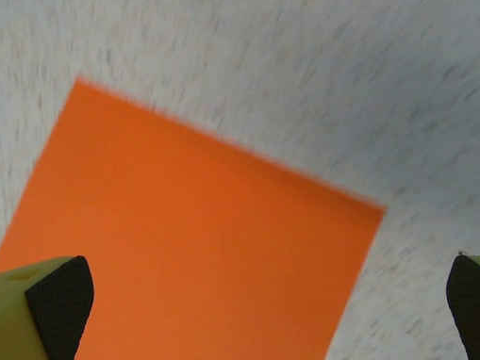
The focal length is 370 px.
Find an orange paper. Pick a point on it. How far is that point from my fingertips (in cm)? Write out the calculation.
Where the fingertips would meet: at (269, 274), depth ≈ 9.3 cm
Orange paper: at (223, 255), depth ≈ 20.1 cm
Forward = object depth - fingertip depth = 20.1 - 9.3 = 10.8 cm
Right of the fingertips ≈ -2.3 cm
Down from the fingertips ≈ 3.0 cm
Distance = √(forward² + right² + down²) = √(10.8² + (-2.3)² + 3.0²) = 11.4 cm
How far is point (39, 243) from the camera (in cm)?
21.7
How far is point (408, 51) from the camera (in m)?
0.198
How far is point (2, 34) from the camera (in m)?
0.233
